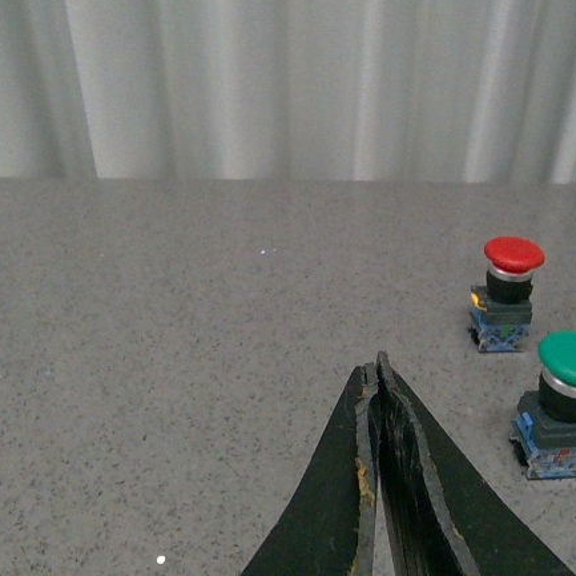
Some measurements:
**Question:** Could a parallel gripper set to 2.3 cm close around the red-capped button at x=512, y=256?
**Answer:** No

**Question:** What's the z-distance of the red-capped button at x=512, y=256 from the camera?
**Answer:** 34.4 cm

